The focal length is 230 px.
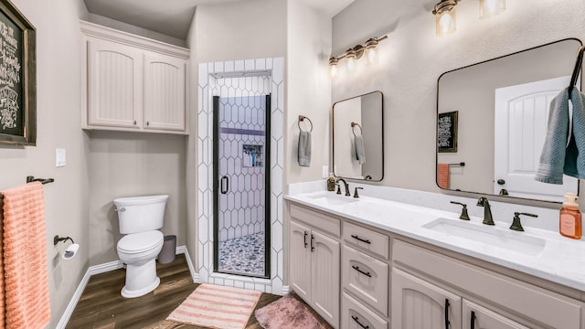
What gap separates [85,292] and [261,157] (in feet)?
7.09

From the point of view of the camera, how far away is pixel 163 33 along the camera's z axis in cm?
271

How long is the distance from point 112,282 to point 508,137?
3373 mm

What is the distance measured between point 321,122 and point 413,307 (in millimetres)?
1654

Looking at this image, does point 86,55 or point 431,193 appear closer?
point 431,193

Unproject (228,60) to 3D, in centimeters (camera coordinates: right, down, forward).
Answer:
(-60, -99, 214)

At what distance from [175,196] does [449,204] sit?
9.17ft

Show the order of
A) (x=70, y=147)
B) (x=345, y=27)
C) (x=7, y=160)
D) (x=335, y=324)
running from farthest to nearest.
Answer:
(x=345, y=27), (x=70, y=147), (x=335, y=324), (x=7, y=160)

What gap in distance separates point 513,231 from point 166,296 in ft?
8.29

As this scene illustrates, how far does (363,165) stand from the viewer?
80.4 inches

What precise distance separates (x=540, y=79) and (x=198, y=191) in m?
2.50

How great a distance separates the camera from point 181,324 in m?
1.67

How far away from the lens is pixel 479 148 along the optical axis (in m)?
1.33

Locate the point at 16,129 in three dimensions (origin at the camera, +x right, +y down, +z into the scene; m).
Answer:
(-1.32, -0.17, 1.08)

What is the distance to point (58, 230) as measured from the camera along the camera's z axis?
1.60 meters

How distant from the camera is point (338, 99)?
2273 mm

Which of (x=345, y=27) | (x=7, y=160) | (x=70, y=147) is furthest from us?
(x=345, y=27)

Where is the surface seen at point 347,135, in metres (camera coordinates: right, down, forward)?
(0.53, -0.28, 2.17)

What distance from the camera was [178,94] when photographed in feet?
8.11

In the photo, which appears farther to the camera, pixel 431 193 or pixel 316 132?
pixel 316 132

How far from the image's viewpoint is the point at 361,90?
6.75 feet

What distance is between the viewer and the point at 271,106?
2.12 meters

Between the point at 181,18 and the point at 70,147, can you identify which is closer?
the point at 70,147
